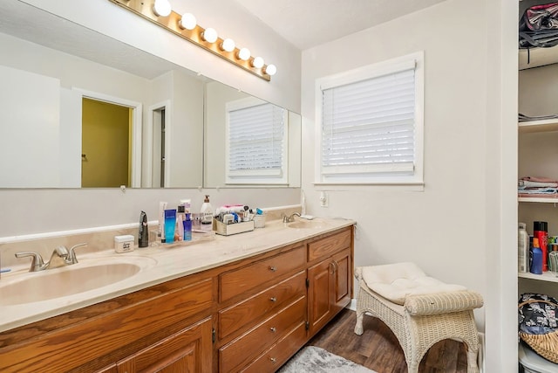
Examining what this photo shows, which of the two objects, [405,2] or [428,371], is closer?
[428,371]

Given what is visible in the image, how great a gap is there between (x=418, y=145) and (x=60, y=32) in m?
2.26

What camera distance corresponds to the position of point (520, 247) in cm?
139

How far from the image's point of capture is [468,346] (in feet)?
4.85

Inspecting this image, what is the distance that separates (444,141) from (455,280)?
1.02 m

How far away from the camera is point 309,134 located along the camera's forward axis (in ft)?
8.64

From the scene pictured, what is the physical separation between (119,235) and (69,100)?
659 mm

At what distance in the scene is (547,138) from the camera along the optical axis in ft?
5.29

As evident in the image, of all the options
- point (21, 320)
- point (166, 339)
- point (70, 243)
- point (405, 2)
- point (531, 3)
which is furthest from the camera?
point (405, 2)

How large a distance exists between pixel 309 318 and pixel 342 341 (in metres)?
0.37

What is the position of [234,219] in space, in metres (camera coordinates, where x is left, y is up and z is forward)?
(0.29, -0.22, 1.73)

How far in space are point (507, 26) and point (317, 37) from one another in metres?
1.45

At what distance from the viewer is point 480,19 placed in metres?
1.83

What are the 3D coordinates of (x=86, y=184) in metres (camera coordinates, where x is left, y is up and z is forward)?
(0.90, 0.01, 1.25)

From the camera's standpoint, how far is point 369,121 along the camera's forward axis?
230 cm

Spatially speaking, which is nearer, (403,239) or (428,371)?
(428,371)

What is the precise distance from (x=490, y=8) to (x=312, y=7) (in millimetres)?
1128

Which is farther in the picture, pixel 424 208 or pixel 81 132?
pixel 424 208

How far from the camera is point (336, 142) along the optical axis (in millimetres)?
2482

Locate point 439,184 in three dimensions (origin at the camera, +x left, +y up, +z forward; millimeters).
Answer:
(-1205, 13, 1985)

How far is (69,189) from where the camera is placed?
1.19 metres

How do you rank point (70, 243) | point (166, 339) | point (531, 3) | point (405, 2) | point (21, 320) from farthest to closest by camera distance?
1. point (405, 2)
2. point (531, 3)
3. point (70, 243)
4. point (166, 339)
5. point (21, 320)

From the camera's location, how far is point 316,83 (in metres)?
2.58
